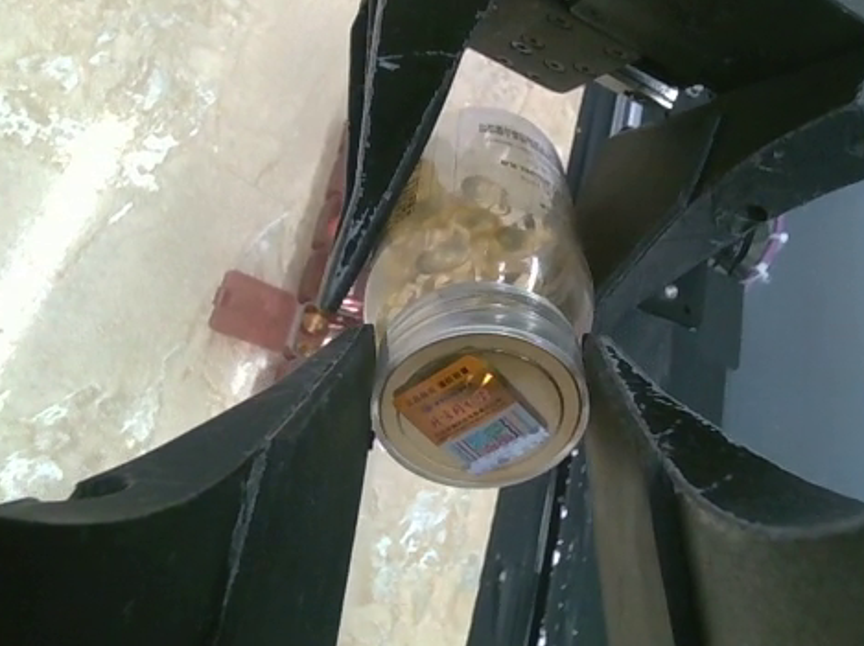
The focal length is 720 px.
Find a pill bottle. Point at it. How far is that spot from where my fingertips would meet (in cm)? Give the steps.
Where the fingertips would meet: pixel (476, 345), depth: about 14.8 cm
Pill bottle: pixel (478, 289), depth: about 13.3 cm
Ahead = object depth - fingertip depth = 13.3 - 14.8 = -1.5 cm
Right of the fingertips: about 0.1 cm
Down from the fingertips: about -1.3 cm
Distance = sqrt(ahead^2 + right^2 + down^2) = sqrt((-1.5)^2 + 0.1^2 + (-1.3)^2) = 2.0 cm
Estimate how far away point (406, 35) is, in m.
0.13
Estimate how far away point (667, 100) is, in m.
0.20
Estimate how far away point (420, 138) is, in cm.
14.7
